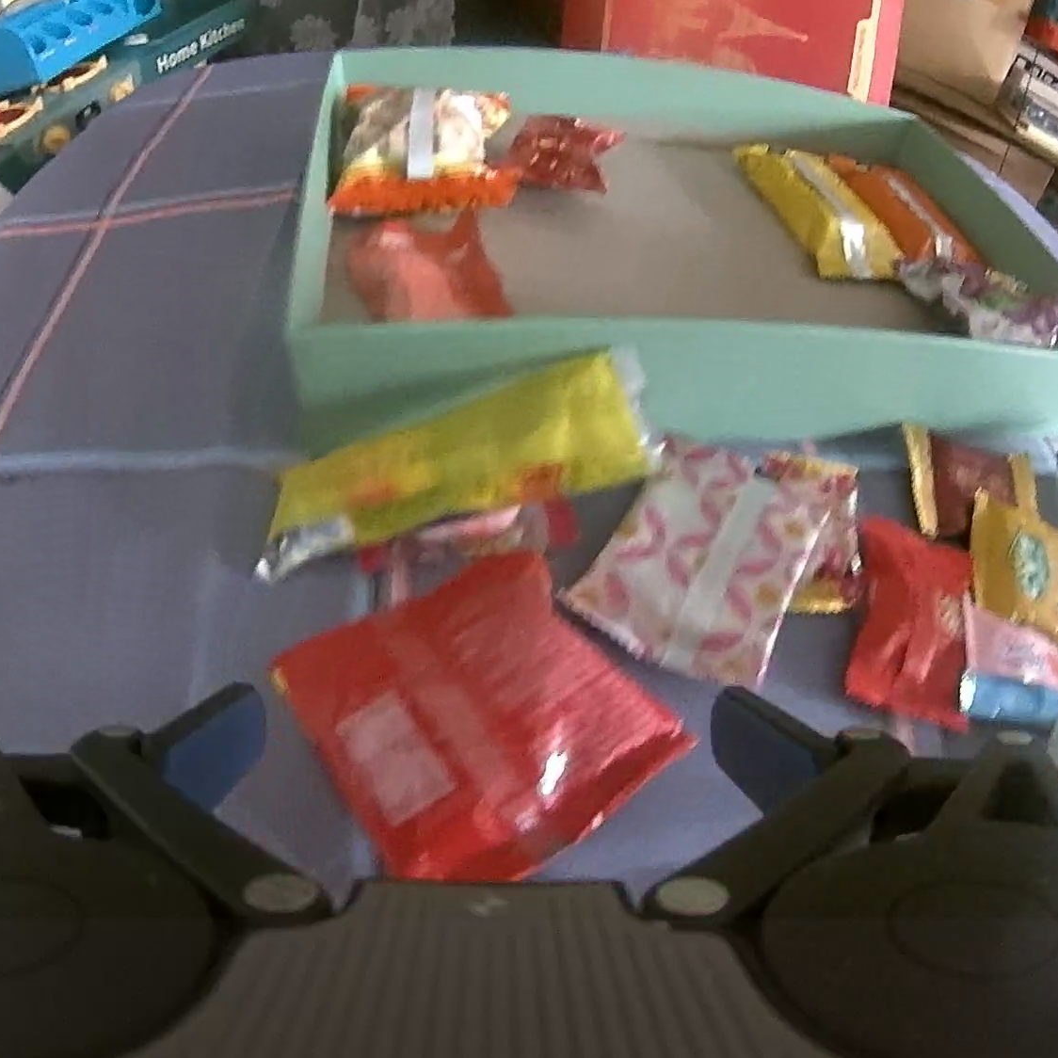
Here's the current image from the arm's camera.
Q1. If the robot was trying to centre the pink patterned packet seen at (x=699, y=573), did its aim overshoot to the right?
A) no
B) yes
A1. A

Q2. Would it be a mistake to describe the pink patterned packet seen at (x=699, y=573) as being to the left of the red packet seen at (x=469, y=726) in this photo?
A) no
B) yes
A2. B

